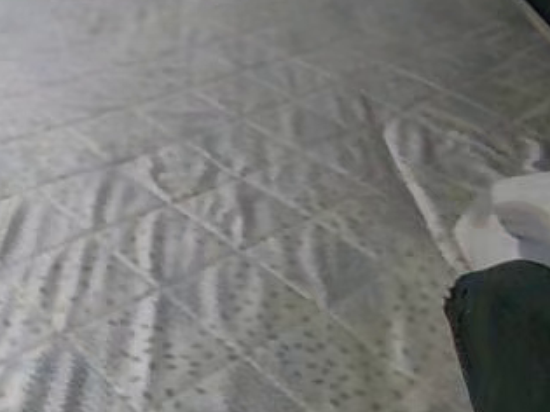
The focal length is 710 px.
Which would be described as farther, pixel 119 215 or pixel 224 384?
pixel 119 215

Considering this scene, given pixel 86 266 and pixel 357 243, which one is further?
pixel 357 243

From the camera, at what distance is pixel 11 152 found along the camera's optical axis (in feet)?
2.381

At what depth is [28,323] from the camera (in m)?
0.535

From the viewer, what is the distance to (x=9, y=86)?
84.4cm

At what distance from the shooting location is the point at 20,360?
50.2cm

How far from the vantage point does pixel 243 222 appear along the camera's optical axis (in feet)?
2.251

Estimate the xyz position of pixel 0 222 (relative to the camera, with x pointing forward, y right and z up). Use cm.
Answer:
(63.1, -25.2, -1.5)

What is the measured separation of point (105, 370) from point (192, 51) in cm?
58.2

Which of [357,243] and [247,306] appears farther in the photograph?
[357,243]

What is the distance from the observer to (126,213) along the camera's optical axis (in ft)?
2.193

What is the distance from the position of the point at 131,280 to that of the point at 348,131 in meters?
0.366

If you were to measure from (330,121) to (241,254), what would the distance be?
0.285m

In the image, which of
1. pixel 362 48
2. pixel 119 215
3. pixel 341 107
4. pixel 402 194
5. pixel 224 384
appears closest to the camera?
pixel 224 384

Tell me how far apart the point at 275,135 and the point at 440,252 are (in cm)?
23.9

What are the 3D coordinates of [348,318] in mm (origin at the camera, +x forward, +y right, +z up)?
(600, 59, -93)

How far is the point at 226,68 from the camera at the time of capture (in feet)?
3.138

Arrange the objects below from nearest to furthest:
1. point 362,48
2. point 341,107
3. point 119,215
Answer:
point 119,215 < point 341,107 < point 362,48

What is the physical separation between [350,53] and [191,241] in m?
0.496

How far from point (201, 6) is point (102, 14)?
16.0 cm

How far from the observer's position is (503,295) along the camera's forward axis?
9.4cm

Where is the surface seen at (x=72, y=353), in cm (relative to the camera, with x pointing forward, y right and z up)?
(51.7, -15.2, -11.1)

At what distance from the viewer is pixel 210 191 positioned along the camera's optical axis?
719 mm
